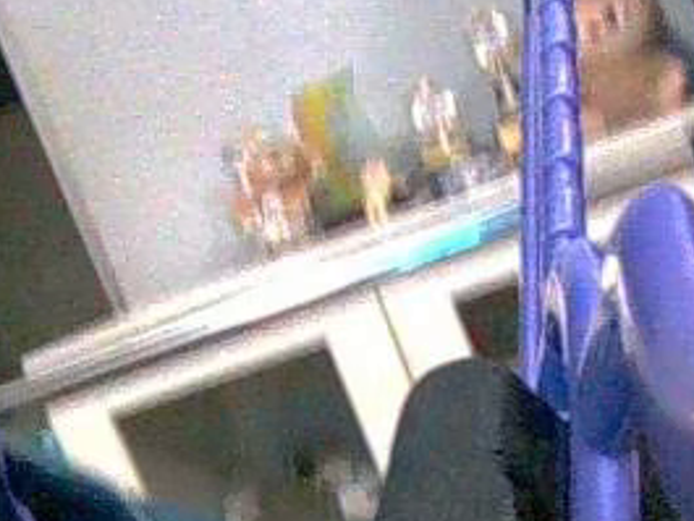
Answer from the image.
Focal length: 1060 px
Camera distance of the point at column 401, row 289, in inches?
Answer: 36.4 in
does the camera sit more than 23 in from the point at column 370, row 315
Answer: yep
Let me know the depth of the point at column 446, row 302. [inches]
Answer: 35.9 in
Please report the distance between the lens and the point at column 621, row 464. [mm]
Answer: 69 mm
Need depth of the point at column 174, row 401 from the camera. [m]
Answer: 1.066 m
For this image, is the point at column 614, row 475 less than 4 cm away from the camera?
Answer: nope
